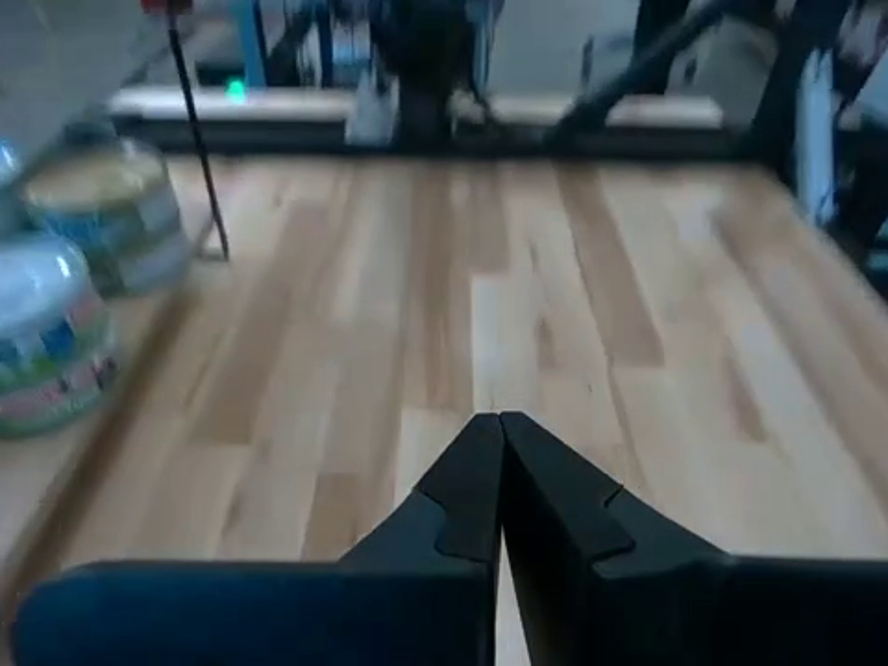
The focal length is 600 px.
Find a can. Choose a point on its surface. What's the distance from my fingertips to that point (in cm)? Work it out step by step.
Where the fingertips would meet: pixel (505, 443), depth ≈ 11.0 cm
Can: pixel (98, 197), depth ≈ 35.2 cm
Ahead = object depth − fingertip depth = 35.2 − 11.0 = 24.2 cm
Right of the fingertips ≈ -21.8 cm
Down from the fingertips ≈ -10.3 cm
Straight-line distance = √(ahead² + right² + down²) = √(24.2² + (-21.8)² + (-10.3)²) = 34.2 cm
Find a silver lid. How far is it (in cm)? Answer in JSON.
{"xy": [12, 285], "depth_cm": 28.4}
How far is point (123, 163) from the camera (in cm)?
38.2
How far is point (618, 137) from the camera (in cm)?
64.3
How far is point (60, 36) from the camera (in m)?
3.800
